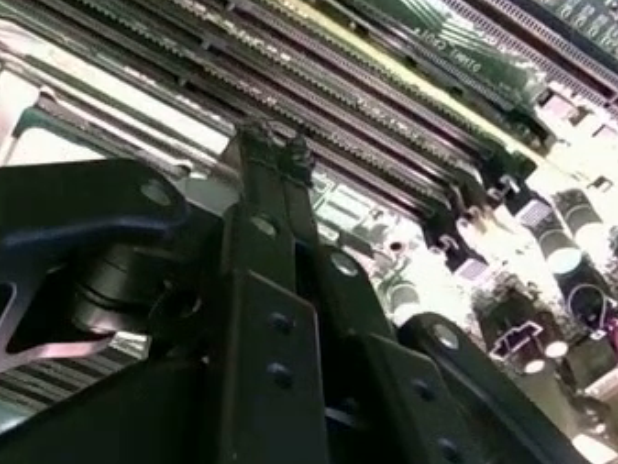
Checking: how far is the spot at (519, 274) from my camera right now?
1) 0.206 m
2) 0.478 m
3) 0.727 m
4) 0.314 m
Answer: 1
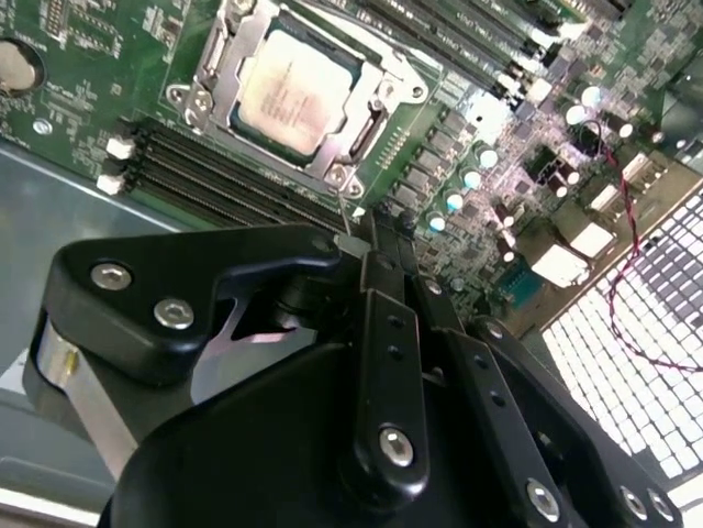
Checking: how far is the spot at (611, 190) from my camera right now?
1) 0.324 m
2) 0.203 m
Answer: 2
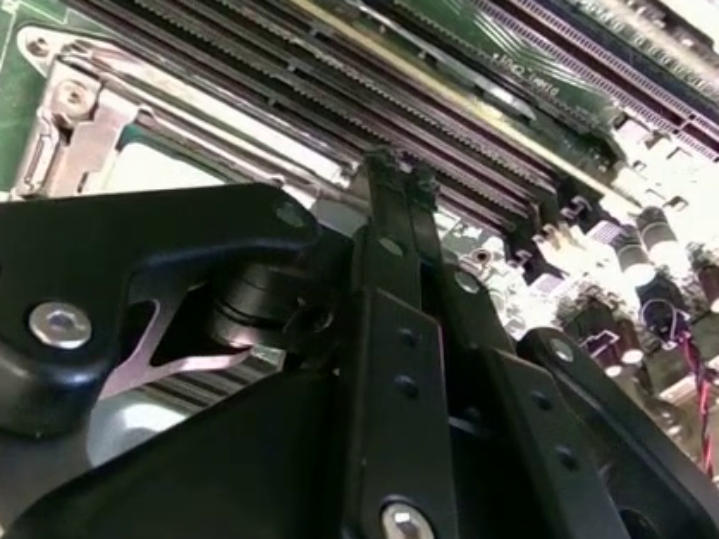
Checking: how far is the spot at (578, 402) from my camera right now?
1) 0.166 m
2) 0.072 m
3) 0.047 m
4) 0.109 m
Answer: 4
